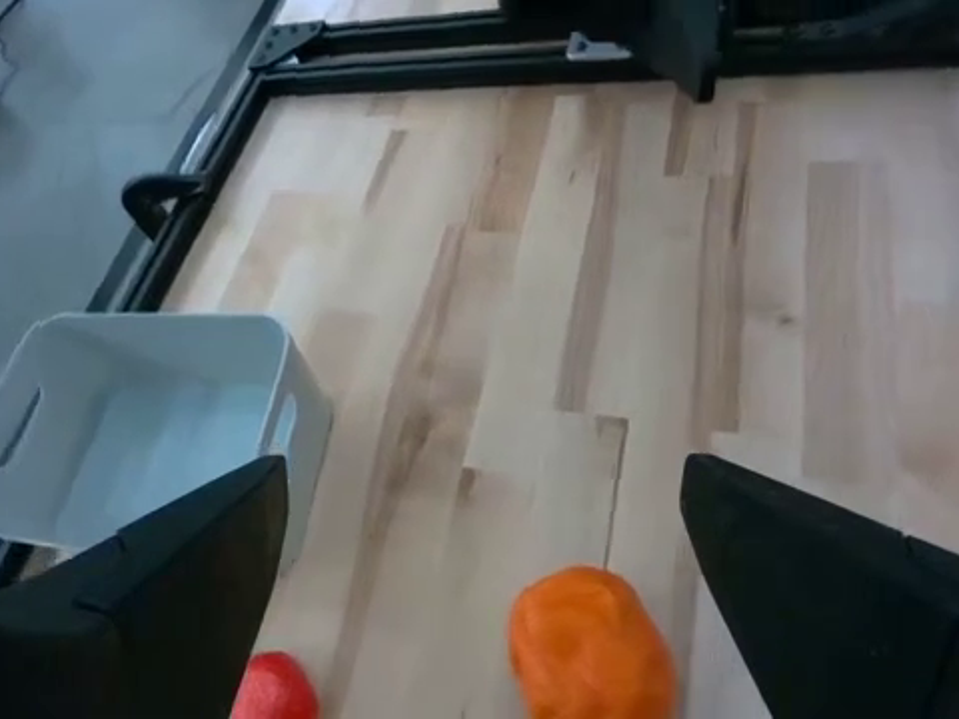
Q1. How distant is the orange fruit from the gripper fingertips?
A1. 7.1 inches.

